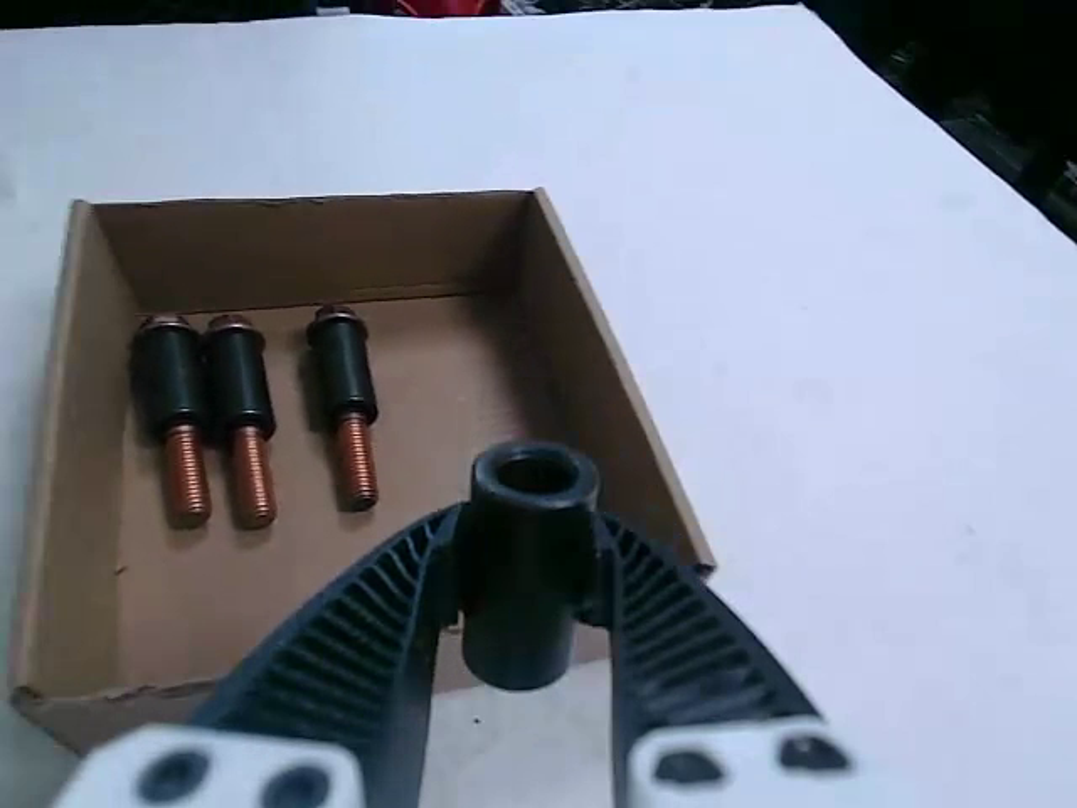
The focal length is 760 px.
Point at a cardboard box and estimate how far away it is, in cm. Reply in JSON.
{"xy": [492, 344], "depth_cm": 28.4}
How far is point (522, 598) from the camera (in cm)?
12.1
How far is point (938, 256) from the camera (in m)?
0.37
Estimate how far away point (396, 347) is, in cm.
27.5
